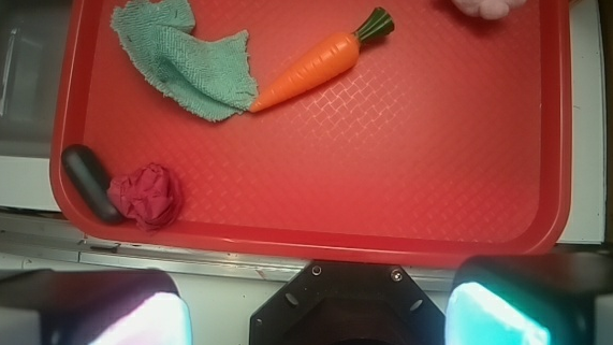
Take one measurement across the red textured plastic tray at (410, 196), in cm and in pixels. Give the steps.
True size ≈ 42.1 cm
Edges: (64, 59), (569, 89)
Size in the image = √((569 − 64)² + (89 − 59)²) = 506 px
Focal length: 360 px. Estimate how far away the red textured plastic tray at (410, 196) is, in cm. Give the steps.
Distance = focal length × true size / size in the image = 360 × 42.1 / 506 = 30.0 cm
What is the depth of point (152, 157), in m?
0.292
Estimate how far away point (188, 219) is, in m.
0.288
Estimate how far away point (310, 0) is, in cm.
30.0
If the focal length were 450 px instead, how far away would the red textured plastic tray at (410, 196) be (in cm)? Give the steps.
Distance = focal length × true size / size in the image = 450 × 42.1 / 506 = 37.4 cm
